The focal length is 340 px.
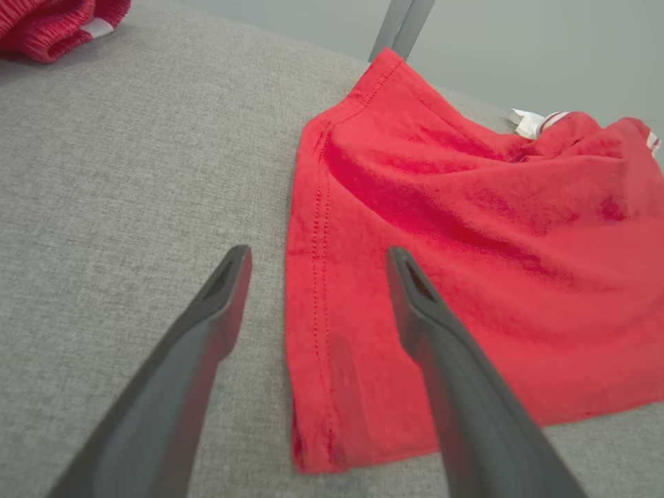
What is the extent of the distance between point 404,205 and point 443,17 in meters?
0.600

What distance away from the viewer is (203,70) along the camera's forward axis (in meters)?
0.223

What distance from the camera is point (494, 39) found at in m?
0.630

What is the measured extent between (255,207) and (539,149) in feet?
0.714

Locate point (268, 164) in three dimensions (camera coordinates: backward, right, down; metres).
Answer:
(-0.183, -0.035, -0.047)

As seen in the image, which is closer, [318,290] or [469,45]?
[318,290]

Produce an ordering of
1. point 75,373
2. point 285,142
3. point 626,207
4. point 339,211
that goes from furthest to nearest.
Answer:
point 626,207
point 285,142
point 339,211
point 75,373

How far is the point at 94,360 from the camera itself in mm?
106

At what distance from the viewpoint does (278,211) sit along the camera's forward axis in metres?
0.166

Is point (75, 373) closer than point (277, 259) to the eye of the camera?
Yes

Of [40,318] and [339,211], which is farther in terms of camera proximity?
[339,211]

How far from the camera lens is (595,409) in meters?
0.155

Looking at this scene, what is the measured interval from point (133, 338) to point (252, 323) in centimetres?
4.2

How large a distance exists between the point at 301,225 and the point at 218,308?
83 millimetres

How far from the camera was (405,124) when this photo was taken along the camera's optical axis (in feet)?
0.810

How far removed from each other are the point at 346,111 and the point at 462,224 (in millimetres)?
116

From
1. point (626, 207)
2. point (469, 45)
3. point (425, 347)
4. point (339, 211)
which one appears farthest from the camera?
point (469, 45)

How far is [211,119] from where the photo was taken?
192 millimetres

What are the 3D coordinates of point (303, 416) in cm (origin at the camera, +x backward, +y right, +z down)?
(-11.4, -0.9, 5.6)

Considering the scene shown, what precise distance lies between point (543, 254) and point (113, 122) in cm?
24.6

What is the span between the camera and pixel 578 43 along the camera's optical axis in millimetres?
635

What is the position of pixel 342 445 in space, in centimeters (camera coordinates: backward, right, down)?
(-11.5, 0.3, 6.6)

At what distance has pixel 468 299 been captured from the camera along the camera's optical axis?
0.164m
